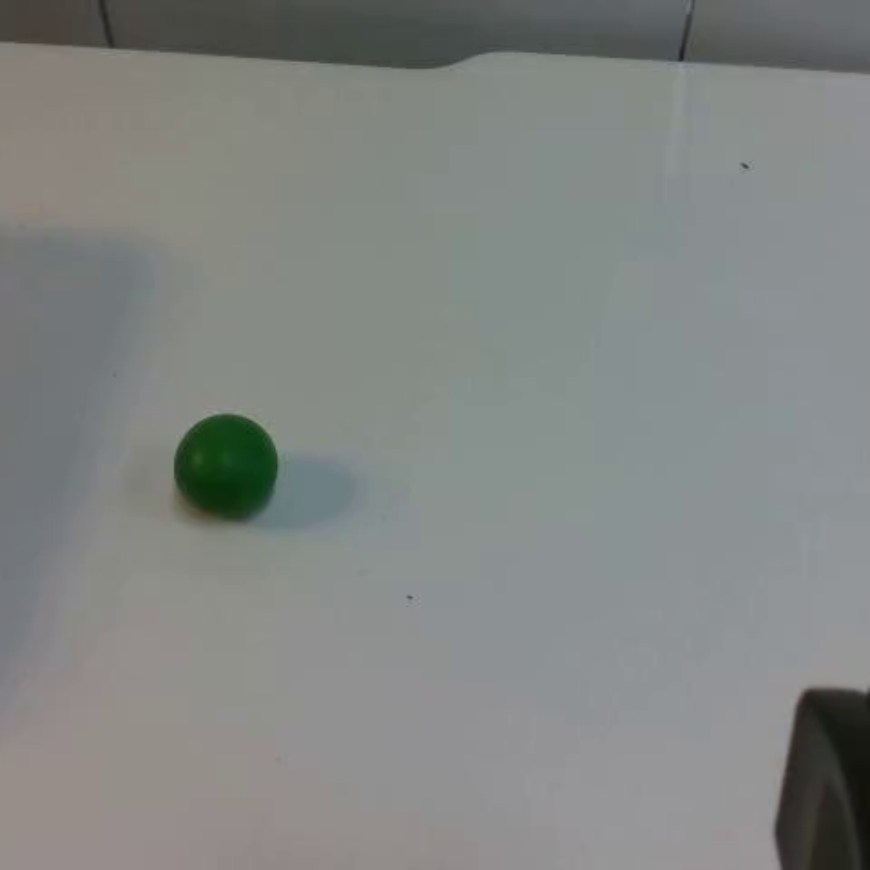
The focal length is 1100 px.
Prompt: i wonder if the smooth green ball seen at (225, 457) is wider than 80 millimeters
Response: no

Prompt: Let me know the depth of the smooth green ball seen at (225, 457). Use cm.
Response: Approximately 45 centimeters.

